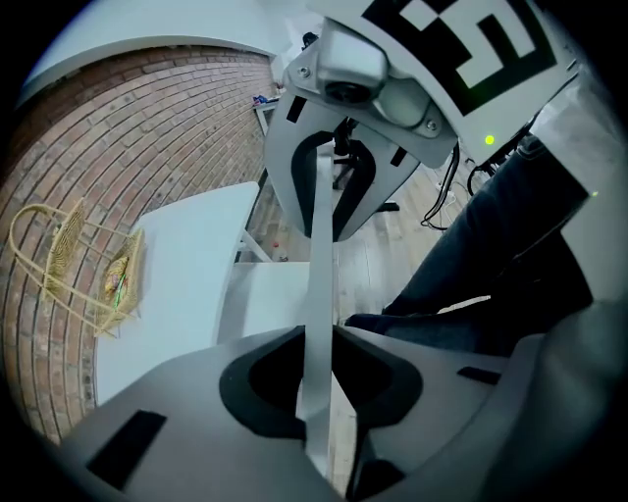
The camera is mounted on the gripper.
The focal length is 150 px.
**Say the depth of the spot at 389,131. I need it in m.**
~0.067 m

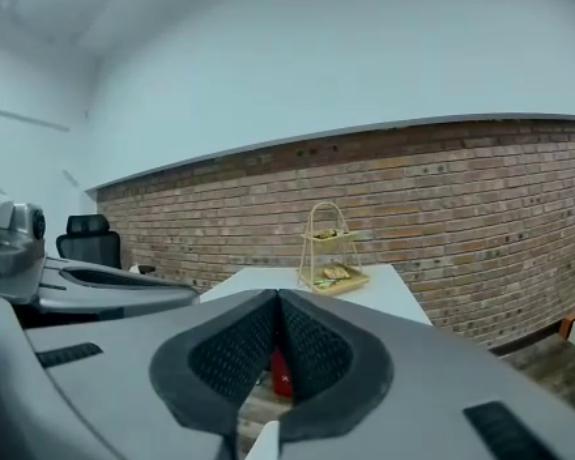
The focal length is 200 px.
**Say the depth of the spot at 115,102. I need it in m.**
~1.242 m

